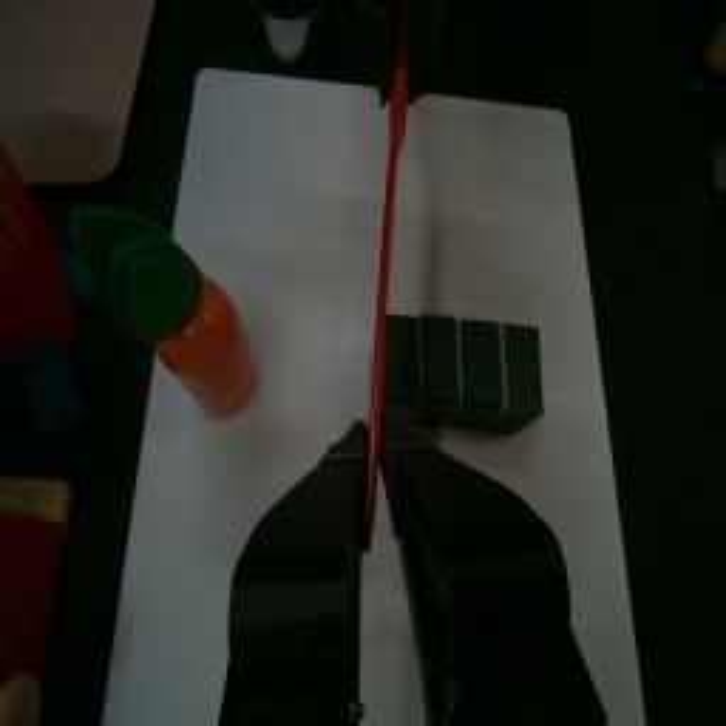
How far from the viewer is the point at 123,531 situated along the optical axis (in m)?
0.247

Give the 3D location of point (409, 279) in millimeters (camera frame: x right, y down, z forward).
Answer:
(30, -43, 294)

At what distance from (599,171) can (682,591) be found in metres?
0.221

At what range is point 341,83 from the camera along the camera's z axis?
332 mm

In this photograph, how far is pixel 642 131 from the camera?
342 mm

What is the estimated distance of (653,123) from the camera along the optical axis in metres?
0.345

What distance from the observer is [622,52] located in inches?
14.20

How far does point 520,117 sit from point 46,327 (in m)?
0.337

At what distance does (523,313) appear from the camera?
294mm

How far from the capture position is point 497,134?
12.99 inches

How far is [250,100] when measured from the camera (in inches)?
12.69

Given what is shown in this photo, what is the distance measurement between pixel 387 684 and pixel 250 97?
0.303 m

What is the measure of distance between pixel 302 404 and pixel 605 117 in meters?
0.287

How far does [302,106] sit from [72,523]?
0.252 m

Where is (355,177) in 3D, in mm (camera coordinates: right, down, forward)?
(-6, -99, 311)

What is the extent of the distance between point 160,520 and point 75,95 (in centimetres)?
24.2

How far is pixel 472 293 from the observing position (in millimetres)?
295

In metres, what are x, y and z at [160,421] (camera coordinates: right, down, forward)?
(-0.120, 0.024, 0.261)
